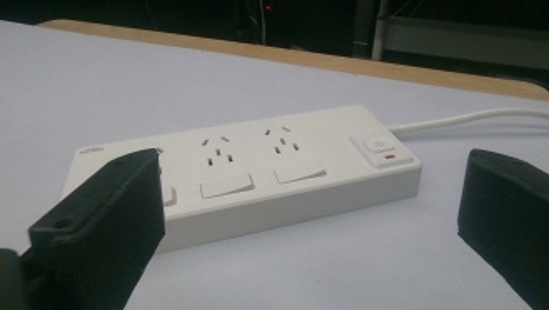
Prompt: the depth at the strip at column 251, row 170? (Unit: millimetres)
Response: about 224 millimetres

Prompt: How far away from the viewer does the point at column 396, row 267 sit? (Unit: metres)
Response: about 0.195 metres

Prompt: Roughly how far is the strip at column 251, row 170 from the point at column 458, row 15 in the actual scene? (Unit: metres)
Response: about 1.963 metres

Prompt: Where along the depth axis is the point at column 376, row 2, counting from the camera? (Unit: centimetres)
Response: about 178.2 centimetres

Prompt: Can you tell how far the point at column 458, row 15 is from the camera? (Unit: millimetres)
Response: about 1797 millimetres

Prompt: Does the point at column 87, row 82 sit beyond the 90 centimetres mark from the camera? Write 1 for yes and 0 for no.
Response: 0

